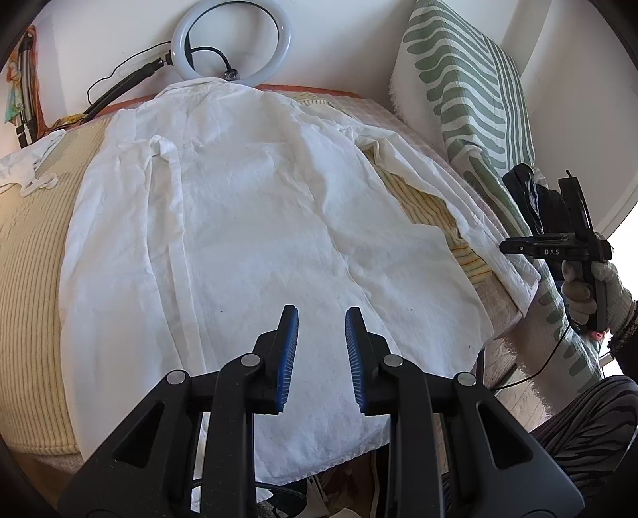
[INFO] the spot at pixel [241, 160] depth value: 23.5 centimetres
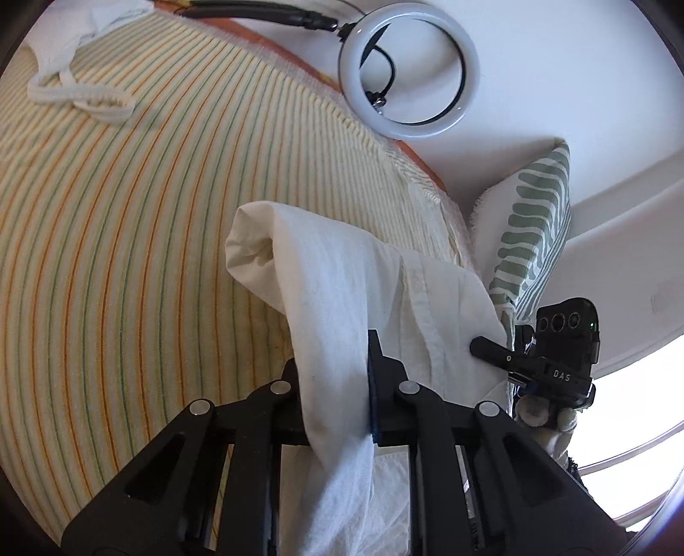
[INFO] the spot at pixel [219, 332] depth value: 11.5 centimetres
